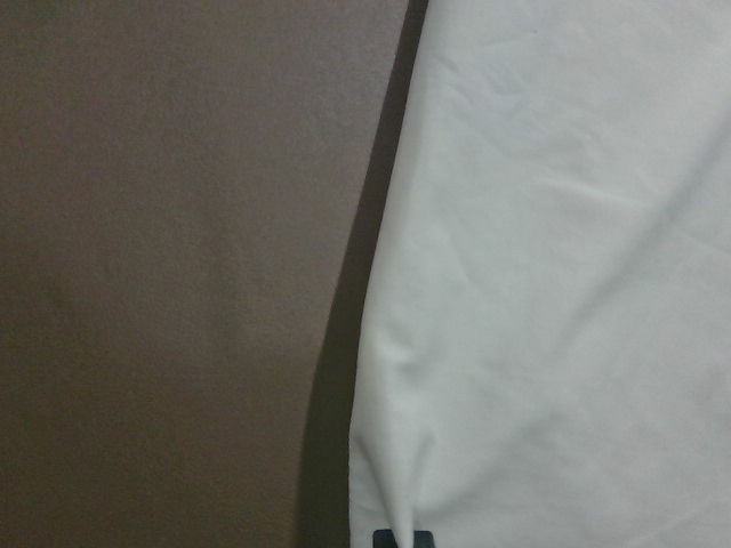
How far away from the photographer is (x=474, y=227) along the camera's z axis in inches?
7.16

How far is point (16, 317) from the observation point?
0.423ft

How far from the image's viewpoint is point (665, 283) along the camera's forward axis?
0.22 m

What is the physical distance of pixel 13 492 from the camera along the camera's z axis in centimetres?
12.6

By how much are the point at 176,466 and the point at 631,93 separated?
8.60 inches

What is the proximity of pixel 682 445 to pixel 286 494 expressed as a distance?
0.530ft

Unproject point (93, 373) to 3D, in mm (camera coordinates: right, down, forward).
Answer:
(-69, 25, 135)

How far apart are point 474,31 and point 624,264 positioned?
0.10 m

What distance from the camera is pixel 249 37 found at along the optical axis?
0.16m

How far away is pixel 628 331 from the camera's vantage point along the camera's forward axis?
0.676 ft

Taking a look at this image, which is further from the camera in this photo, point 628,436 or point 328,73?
point 628,436

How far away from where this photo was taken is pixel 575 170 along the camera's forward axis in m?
0.20

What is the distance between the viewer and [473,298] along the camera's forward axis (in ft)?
0.59

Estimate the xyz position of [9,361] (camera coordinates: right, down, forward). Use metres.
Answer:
(-0.086, 0.020, 0.128)

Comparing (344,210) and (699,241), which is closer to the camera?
(344,210)

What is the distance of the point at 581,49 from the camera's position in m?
0.21

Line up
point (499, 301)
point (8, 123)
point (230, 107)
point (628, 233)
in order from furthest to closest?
point (628, 233)
point (499, 301)
point (230, 107)
point (8, 123)

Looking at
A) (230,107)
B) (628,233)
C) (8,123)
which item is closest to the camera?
(8,123)

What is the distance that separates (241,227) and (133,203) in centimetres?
2.9

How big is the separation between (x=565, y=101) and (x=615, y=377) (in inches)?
4.22

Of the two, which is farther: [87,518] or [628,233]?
[628,233]

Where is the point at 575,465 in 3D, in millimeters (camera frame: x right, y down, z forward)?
(75, 67, 190)

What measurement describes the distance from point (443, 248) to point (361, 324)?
0.04 m
